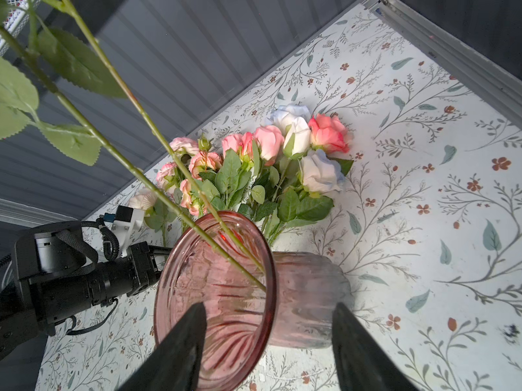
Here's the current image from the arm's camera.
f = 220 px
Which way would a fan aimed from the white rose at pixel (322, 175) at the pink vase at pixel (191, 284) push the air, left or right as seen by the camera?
left
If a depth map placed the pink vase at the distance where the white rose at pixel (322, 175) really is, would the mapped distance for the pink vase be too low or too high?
too high
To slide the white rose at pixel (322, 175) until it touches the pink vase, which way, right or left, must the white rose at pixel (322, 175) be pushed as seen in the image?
left
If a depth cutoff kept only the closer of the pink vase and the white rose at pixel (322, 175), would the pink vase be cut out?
no
